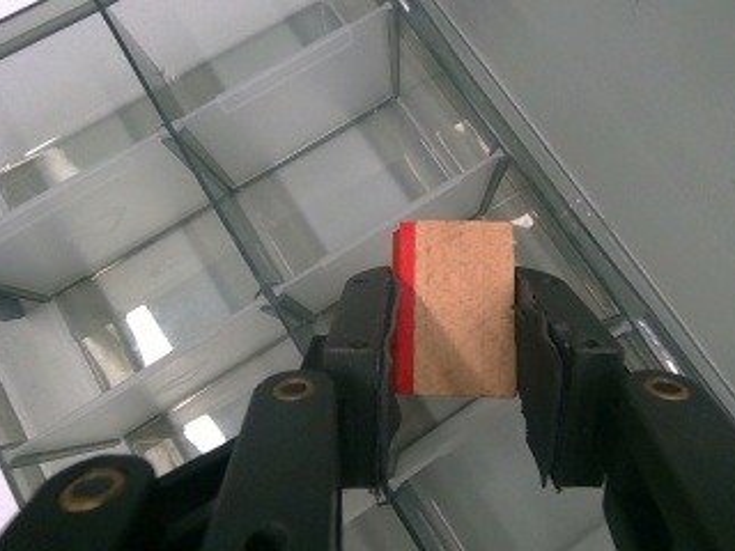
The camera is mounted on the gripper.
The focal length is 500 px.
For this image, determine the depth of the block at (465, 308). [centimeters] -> ~8.3 centimeters.
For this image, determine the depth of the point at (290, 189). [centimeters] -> ~16.1 centimeters.
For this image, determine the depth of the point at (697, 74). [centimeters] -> ~15.5 centimeters.
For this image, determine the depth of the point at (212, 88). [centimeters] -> ~17.1 centimeters.
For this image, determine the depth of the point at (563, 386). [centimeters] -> ~6.9 centimeters.
